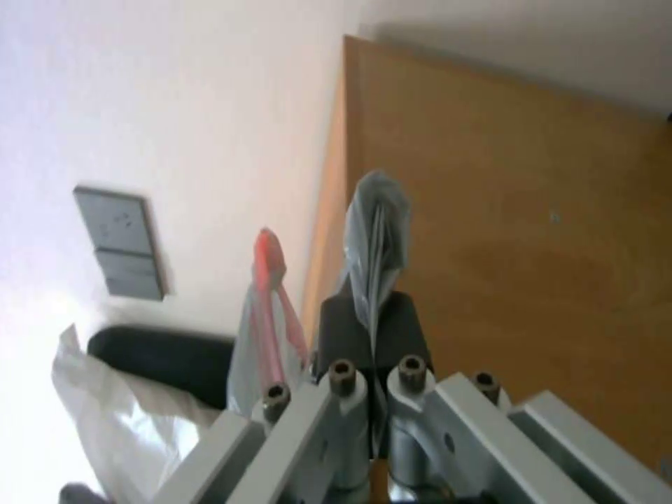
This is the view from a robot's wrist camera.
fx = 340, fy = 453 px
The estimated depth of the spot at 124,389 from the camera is 24.5in.
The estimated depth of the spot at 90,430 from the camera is 22.8in.
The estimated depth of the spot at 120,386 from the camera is 24.5in.
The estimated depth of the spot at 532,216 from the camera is 9.7in.
